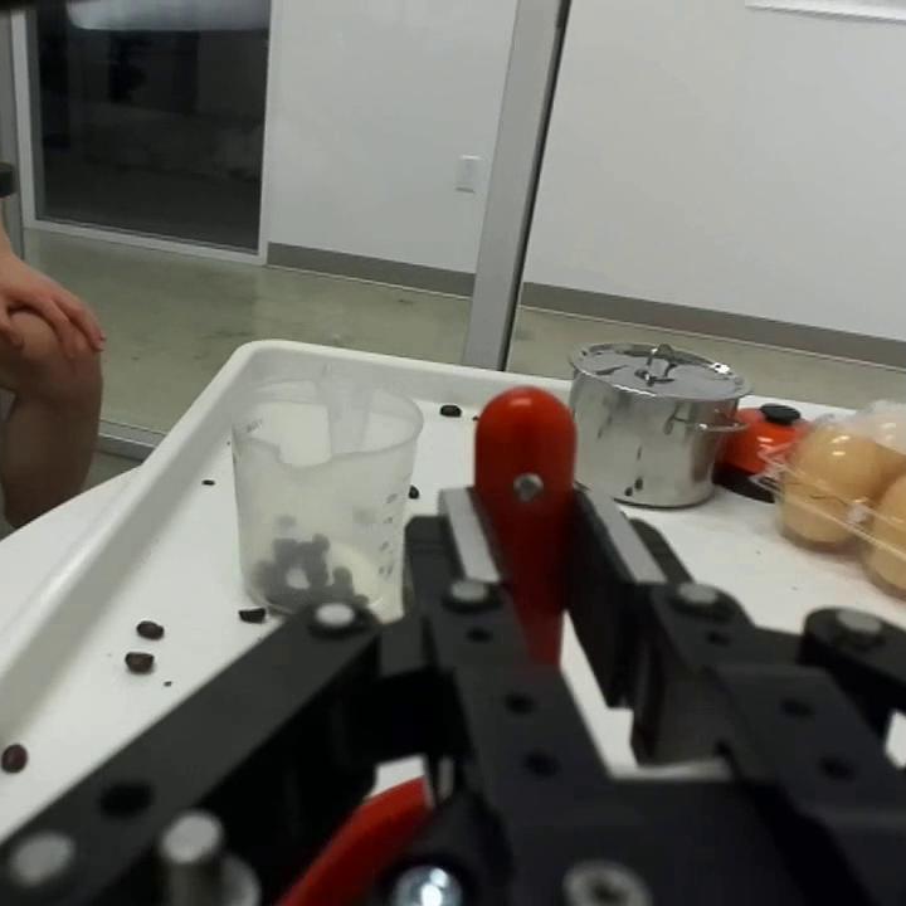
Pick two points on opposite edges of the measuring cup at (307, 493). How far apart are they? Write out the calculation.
Real size ≈ 6.9 cm
Edge pixels: (235, 485), (405, 504)
Size in the image = sqrt((405 - 235)^2 + (504 - 485)^2) = 171 px
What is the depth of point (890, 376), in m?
2.79
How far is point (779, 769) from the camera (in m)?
0.09
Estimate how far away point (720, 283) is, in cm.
289.6
